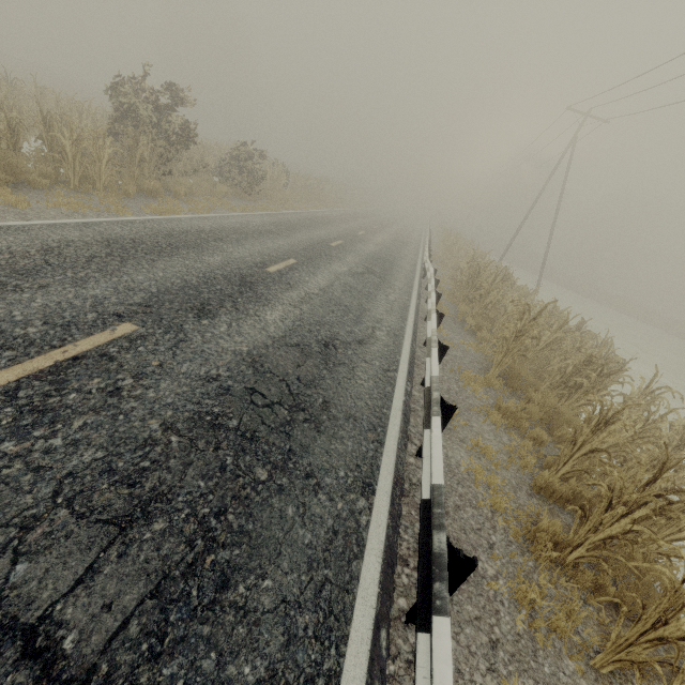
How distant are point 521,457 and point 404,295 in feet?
21.6

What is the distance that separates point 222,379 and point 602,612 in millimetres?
4748

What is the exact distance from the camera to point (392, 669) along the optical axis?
7.91ft

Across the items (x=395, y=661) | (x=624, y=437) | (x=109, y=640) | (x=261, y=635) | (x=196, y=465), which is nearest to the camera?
(x=109, y=640)

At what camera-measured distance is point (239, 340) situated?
197 inches

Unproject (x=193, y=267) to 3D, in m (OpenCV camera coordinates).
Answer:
(-2.94, -1.49, 6.75)

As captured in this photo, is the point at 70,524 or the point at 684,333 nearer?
the point at 70,524

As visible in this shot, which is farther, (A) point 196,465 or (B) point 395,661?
(A) point 196,465

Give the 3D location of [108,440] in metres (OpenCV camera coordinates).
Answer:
(-1.99, 0.83, 2.91)

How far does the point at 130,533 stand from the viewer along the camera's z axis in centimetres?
238

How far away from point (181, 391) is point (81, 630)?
6.98 feet

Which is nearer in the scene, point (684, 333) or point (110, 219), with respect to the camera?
point (110, 219)

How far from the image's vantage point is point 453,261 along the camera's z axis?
20969 mm

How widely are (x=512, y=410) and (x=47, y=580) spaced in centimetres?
655

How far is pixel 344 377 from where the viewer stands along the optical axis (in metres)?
5.27

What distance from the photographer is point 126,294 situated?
4.99 meters

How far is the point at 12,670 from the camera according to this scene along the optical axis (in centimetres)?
169

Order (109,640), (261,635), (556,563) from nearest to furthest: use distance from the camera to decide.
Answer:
1. (109,640)
2. (261,635)
3. (556,563)

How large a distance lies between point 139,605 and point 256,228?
36.4ft

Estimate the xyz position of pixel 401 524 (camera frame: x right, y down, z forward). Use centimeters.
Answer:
(61, 187, 351)

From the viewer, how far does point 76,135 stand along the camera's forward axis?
903 cm
